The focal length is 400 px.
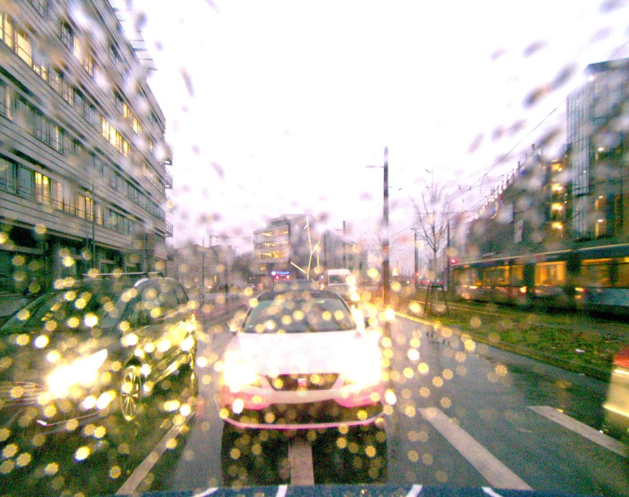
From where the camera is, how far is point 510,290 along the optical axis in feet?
79.2

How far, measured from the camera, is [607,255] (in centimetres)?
1715

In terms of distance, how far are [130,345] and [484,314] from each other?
1859 cm

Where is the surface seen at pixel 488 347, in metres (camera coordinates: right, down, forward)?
(3.93, 2.30, 9.25)

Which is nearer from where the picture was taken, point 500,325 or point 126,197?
point 500,325

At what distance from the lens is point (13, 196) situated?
1714cm

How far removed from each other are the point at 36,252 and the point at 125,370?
21096mm

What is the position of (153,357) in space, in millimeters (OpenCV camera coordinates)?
(-2170, 1467, 5063)

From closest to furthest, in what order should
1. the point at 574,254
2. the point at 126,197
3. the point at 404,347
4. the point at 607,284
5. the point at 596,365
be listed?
1. the point at 596,365
2. the point at 404,347
3. the point at 607,284
4. the point at 574,254
5. the point at 126,197

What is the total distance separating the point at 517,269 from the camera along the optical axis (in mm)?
23634

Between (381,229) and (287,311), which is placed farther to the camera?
(381,229)

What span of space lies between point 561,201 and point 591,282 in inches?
2296

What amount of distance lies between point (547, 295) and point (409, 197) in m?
9.32

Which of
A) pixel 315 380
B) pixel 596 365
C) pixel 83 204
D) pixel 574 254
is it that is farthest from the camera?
pixel 83 204

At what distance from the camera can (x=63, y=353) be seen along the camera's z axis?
3.89 m

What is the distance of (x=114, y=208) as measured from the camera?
2989cm

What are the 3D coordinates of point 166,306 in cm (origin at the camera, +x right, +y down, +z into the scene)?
(-242, 95, 623)

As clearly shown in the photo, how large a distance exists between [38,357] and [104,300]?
151 cm

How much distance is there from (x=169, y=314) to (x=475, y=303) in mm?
27332

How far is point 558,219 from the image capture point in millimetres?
68156

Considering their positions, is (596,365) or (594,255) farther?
(594,255)

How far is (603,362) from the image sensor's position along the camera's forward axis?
3.01 meters

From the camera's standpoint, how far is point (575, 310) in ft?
60.9
